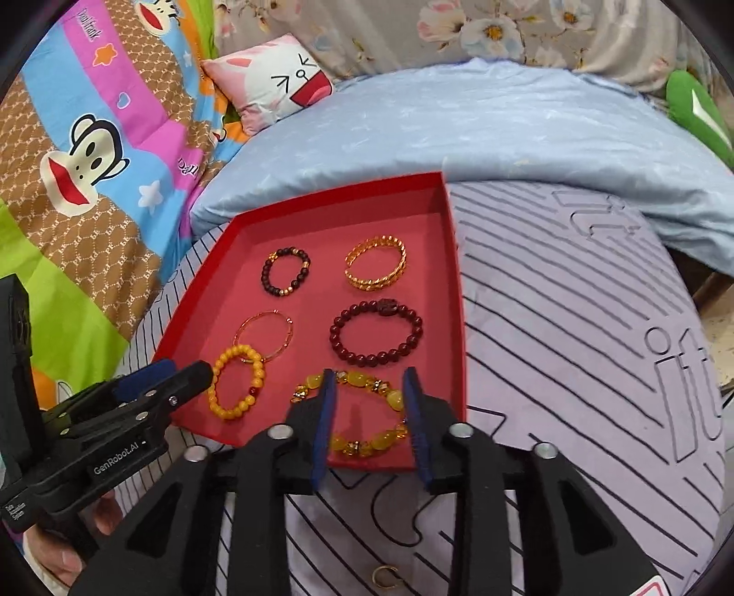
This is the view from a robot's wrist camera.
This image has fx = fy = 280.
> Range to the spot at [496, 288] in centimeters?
19.7cm.
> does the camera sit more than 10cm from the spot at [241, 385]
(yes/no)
Yes.
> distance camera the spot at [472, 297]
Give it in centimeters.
19.9cm.
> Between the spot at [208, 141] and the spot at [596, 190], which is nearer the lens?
The spot at [596, 190].
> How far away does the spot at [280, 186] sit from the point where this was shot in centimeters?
36.5cm.
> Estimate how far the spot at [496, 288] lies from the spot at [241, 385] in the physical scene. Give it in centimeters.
21.3cm.
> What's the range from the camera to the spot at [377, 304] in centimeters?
21.3cm.
